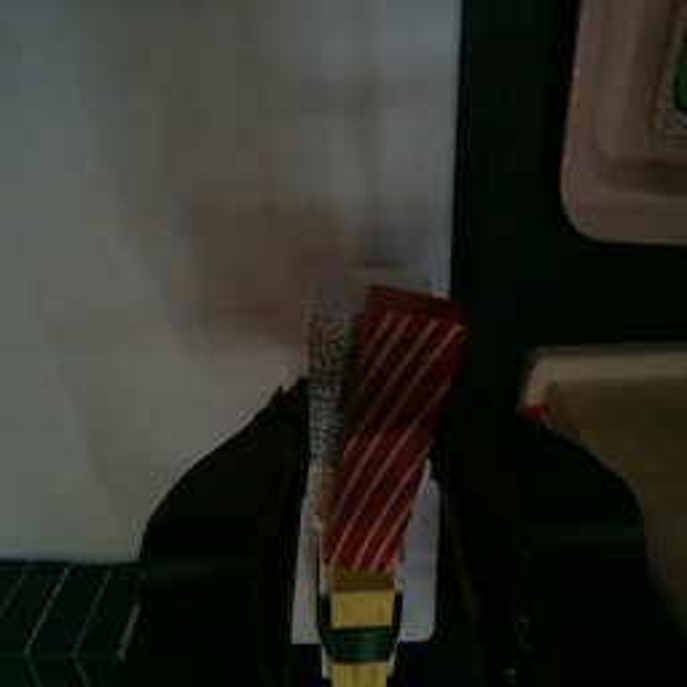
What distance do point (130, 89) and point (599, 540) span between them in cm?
15.8

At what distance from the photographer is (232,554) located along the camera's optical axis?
0.231 ft

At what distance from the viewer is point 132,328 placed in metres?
0.172

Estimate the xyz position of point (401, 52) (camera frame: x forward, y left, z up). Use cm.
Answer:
(13.2, -1.7, 6.8)

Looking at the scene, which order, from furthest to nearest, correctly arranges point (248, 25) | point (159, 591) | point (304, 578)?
point (304, 578) > point (248, 25) > point (159, 591)

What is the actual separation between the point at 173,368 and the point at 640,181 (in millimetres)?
184

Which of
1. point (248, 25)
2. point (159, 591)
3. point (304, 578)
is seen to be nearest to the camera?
point (159, 591)

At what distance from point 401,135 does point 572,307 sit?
8.7cm

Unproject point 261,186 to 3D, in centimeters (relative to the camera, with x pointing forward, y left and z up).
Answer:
(14.9, 3.0, 4.1)

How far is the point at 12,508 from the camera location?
212 mm

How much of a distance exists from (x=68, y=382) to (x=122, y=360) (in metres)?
0.028

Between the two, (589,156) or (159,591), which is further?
(589,156)

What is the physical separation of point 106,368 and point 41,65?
0.288 feet

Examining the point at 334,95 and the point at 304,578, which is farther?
the point at 304,578

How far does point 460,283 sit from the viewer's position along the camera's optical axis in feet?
0.536

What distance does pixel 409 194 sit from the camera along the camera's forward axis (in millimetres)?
149

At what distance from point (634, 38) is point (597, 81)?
1.2cm

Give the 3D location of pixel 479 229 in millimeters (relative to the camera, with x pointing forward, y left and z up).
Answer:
(155, -49, 31)

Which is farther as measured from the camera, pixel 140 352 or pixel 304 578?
pixel 304 578

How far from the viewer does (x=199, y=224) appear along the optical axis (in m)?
0.154

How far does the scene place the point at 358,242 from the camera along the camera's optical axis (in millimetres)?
156

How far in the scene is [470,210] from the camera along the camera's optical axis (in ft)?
0.501

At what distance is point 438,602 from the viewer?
0.238 metres
